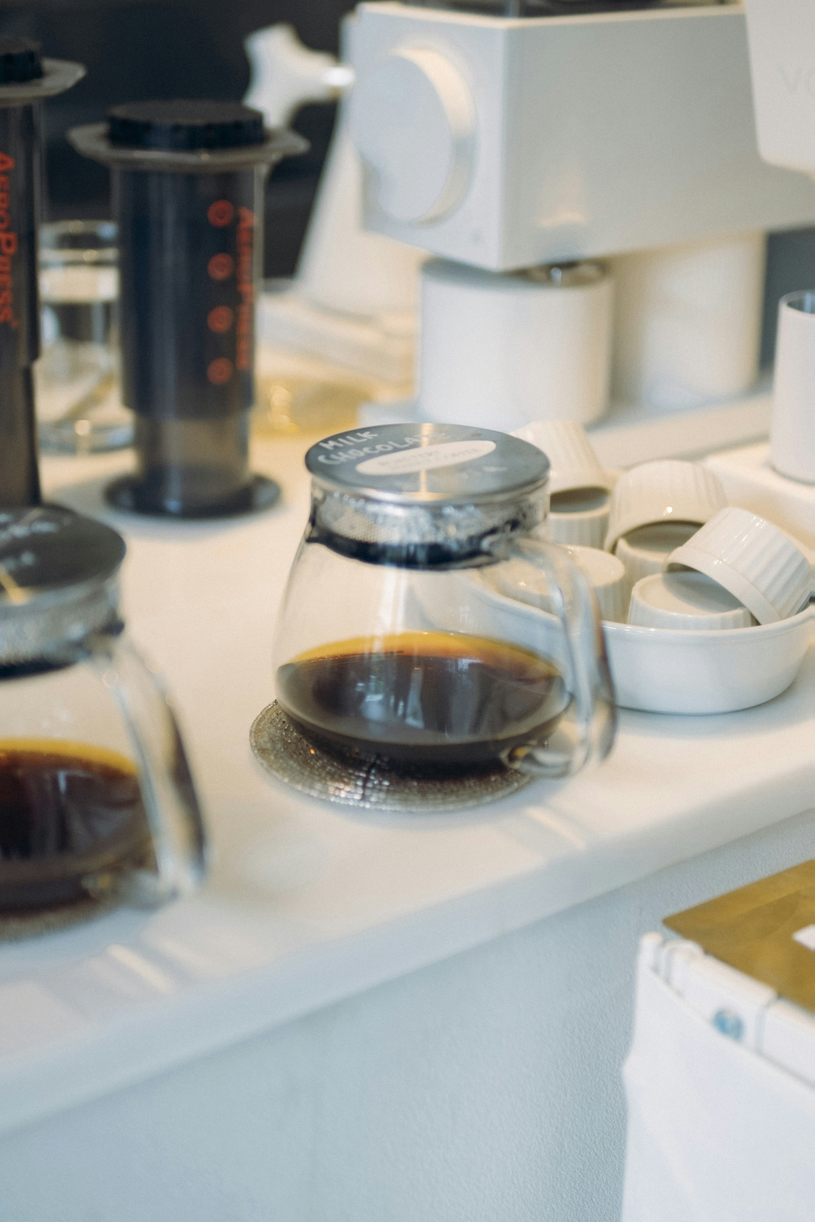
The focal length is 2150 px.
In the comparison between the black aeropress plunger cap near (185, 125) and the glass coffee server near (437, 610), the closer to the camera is the glass coffee server.
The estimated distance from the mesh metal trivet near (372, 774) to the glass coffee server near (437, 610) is 63 mm.
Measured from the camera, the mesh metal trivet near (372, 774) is 765 mm away.
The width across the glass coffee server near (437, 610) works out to 133 mm.
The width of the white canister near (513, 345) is 77 mm.
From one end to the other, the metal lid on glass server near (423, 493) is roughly 79 mm.
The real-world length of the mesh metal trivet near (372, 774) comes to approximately 97 mm.
